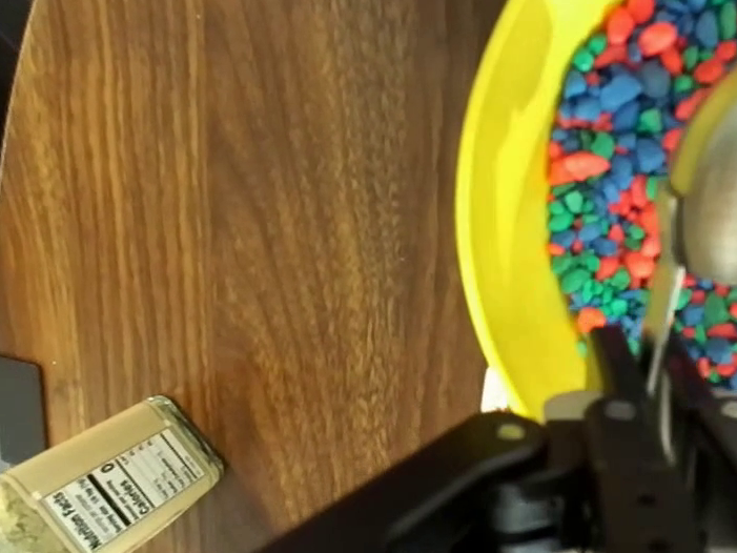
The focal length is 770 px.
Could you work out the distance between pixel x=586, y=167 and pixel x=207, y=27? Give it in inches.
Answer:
5.8 inches.
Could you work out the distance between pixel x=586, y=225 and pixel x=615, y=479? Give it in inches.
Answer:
4.0 inches.
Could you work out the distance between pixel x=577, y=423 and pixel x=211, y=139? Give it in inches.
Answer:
7.6 inches.
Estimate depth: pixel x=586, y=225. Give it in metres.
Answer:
0.190 metres.
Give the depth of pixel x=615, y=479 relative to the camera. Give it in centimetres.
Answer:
9.9 centimetres.
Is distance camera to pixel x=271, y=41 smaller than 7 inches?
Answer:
No.
